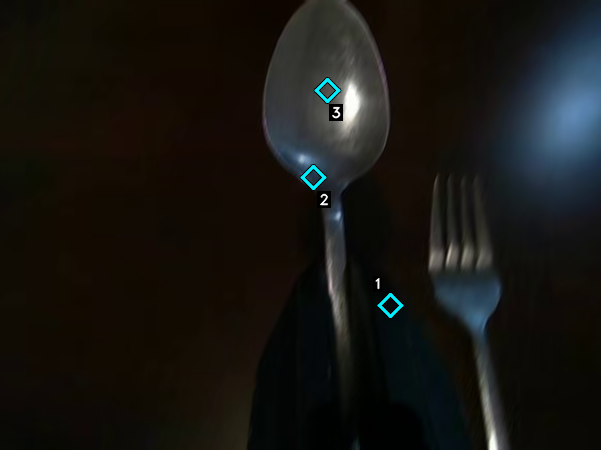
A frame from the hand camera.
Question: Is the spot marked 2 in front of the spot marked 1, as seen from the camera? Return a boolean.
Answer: False

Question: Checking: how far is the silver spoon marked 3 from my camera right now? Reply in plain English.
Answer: 11.3 cm from the camera.

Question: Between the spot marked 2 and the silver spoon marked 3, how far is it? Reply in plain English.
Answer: Roughly 2.4 cm.

